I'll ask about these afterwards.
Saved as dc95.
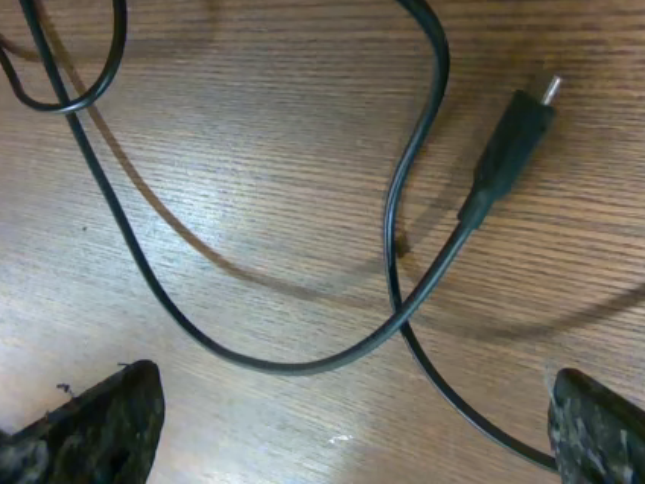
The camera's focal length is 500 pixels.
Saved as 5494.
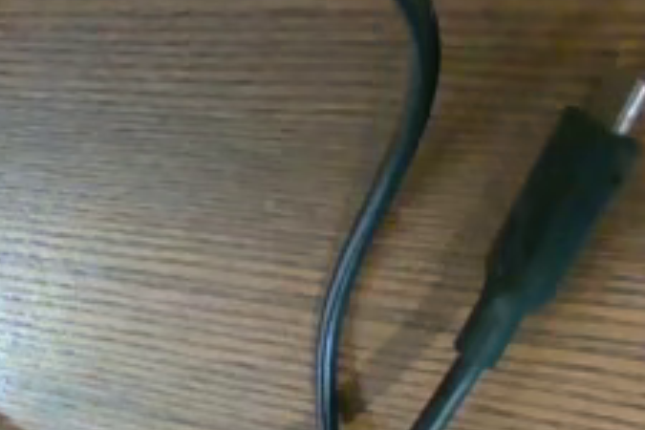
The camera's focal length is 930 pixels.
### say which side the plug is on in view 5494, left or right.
right

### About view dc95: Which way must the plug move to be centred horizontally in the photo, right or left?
left

